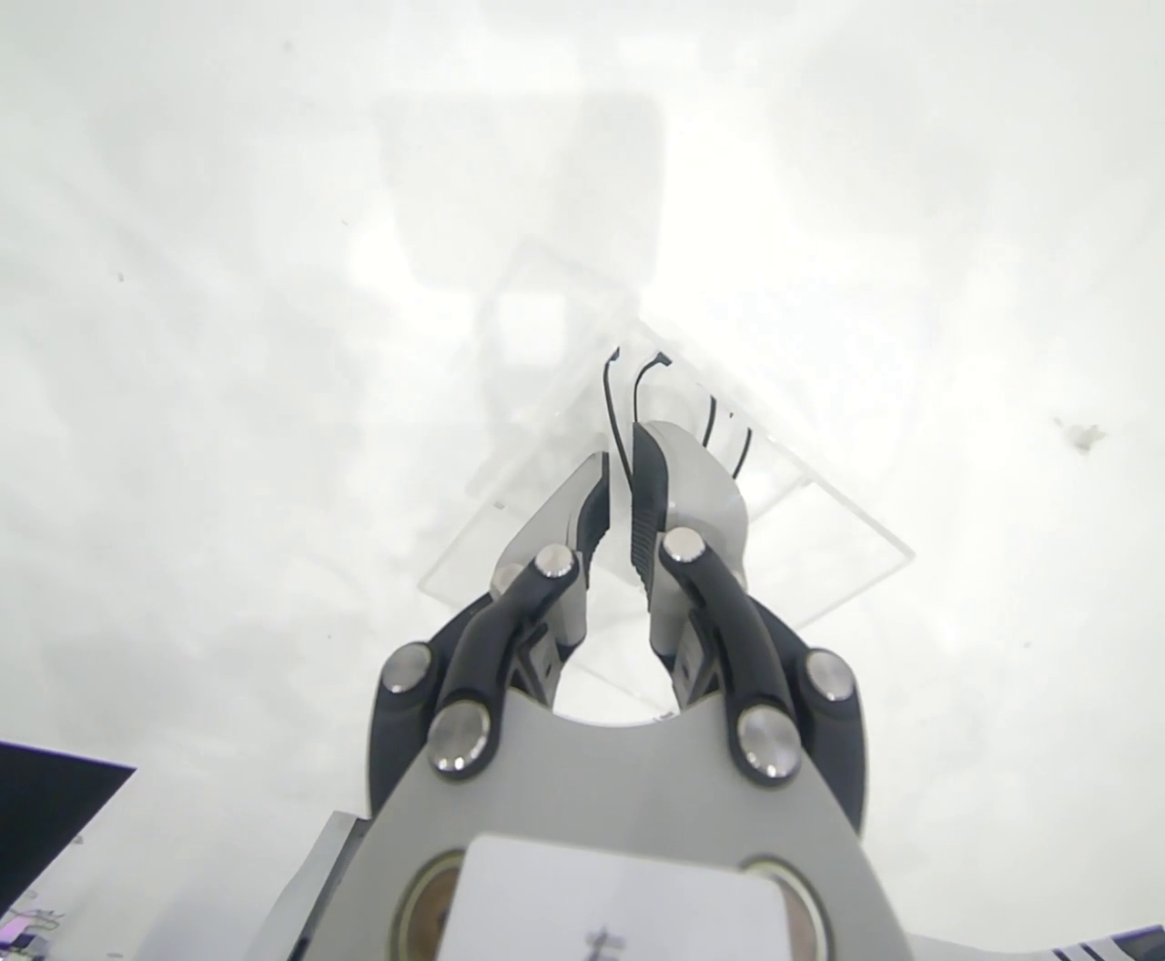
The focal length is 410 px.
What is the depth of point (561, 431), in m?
0.135
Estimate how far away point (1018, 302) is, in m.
0.114
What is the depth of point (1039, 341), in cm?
11.8
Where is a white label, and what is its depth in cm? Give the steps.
Pixel: (528, 899)
Edges: (454, 897), (782, 897)
Apparent span = 782 - 454 = 328 px
Physical span ≈ 3.6 cm
Distance from the camera = focal length · physical span / apparent span = 410 · 3.6 / 328 = 4.5 cm
